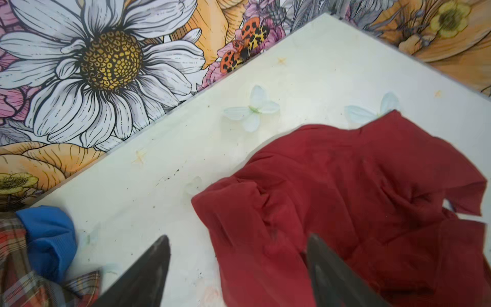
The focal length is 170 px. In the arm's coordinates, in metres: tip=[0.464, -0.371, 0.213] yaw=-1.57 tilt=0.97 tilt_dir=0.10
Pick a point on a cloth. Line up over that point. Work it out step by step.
Cloth: at (345, 199)
Where the gripper would land: (255, 248)
Offset right in the picture ≈ 0.146 m
Offset up in the picture ≈ 0.064 m
Picture right, in the arm's axes = (cos(yaw), sin(yaw)) = (cos(-1.57), sin(-1.57)) = (0.001, -1.000)
Picture up, in the arm's axes = (-sin(yaw), cos(yaw)) = (1.000, 0.001)
Move = offset right * picture right + offset up * picture up = 0.146 * (0.001, -1.000) + 0.064 * (1.000, 0.001) = (0.064, -0.146) m
Target = tip + move = (0.464, -0.371) + (0.064, -0.146) = (0.528, -0.517) m
Distance to move = sqrt(0.064^2 + (-0.146)^2) = 0.159 m
Lined up before moving (within 0.02 m)? 0.159 >= 0.02, so no
